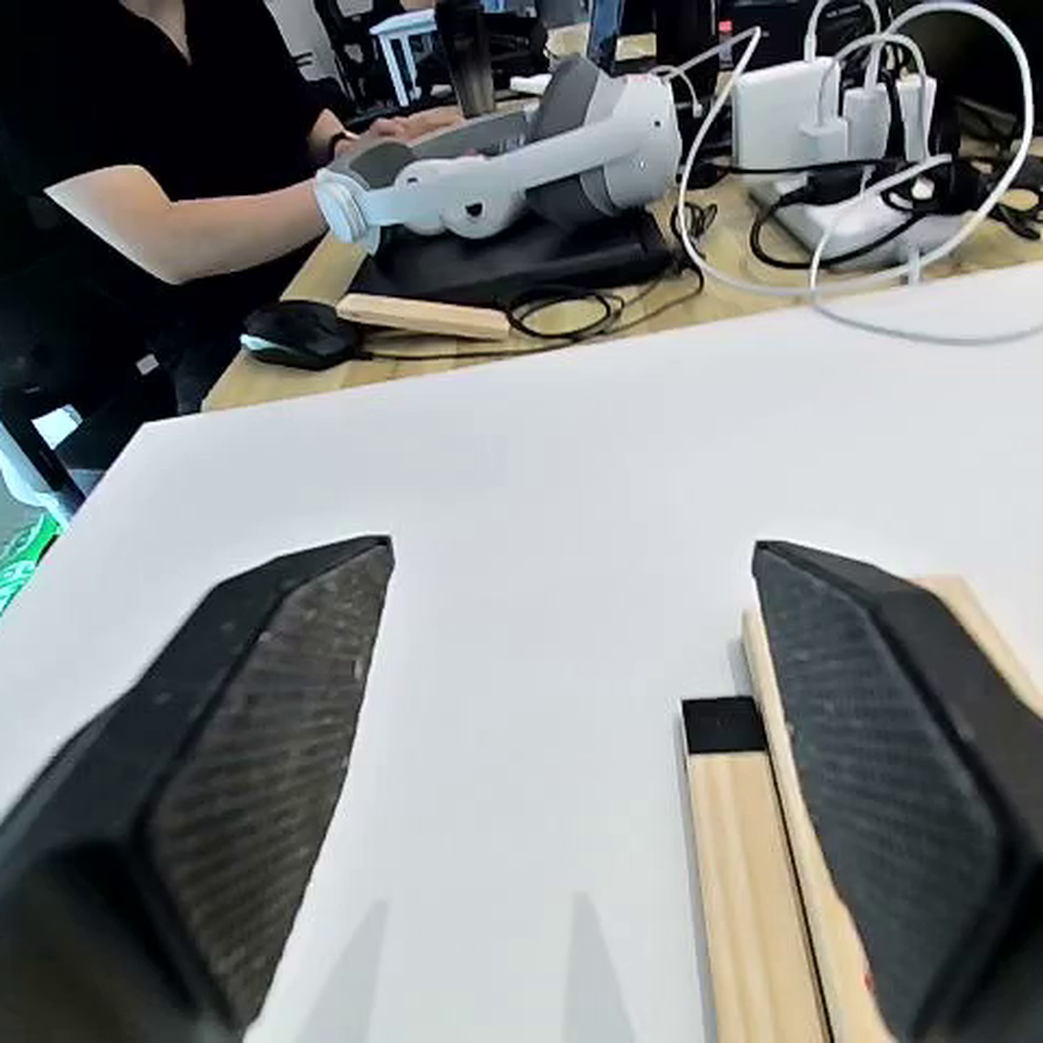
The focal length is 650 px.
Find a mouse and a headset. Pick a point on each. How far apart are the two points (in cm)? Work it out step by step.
Mouse: pixel (300, 335), depth ≈ 46.4 cm
Headset: pixel (581, 157), depth ≈ 47.9 cm
Difference in the image plane ≈ 23.8 cm
Depth difference = 47.9 - 46.4 = 1.5 cm
Total distance = √(difference in the image plane² + depth difference²) = √(23.8² + 1.5²) = 23.8 cm
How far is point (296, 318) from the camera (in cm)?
47.3
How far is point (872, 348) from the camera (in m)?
0.337
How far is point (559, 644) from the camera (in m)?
0.241
